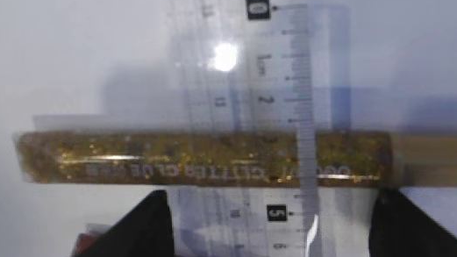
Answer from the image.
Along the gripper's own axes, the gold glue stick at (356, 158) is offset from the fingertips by 21 mm right, 20 mm up and 12 mm back.
